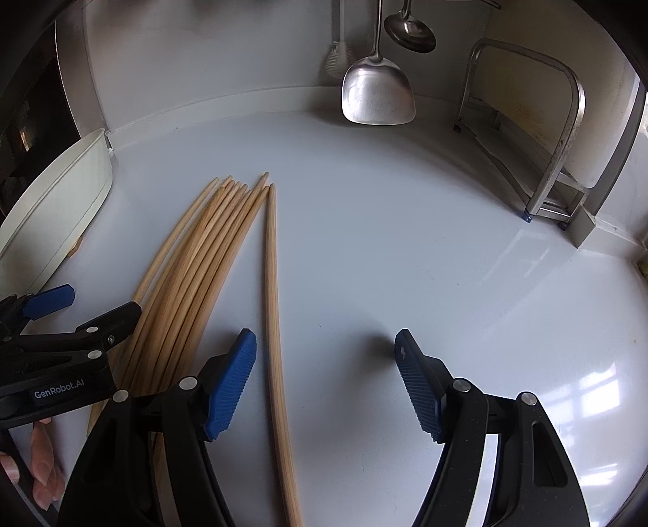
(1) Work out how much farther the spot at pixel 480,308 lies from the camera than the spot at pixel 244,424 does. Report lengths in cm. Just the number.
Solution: 3.4
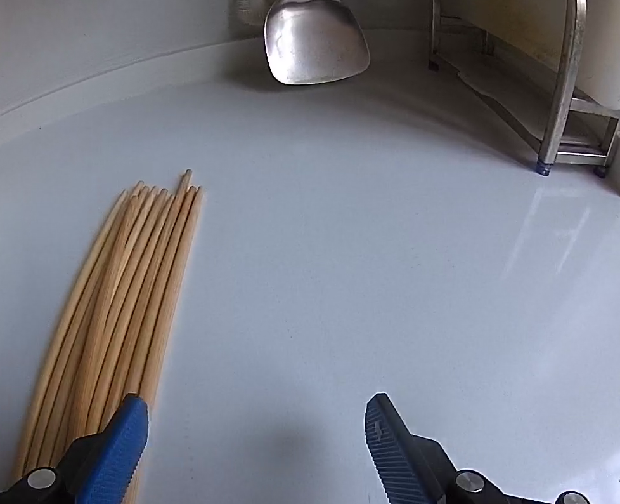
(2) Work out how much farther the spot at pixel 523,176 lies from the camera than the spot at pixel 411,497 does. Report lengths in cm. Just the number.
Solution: 17.4
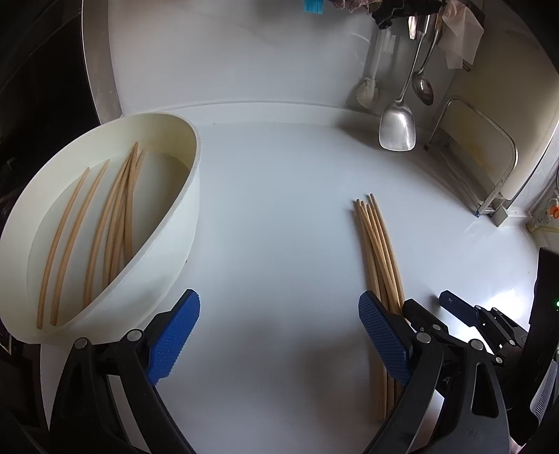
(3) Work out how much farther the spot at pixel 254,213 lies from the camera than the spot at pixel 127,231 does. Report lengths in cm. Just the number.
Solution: 6.4
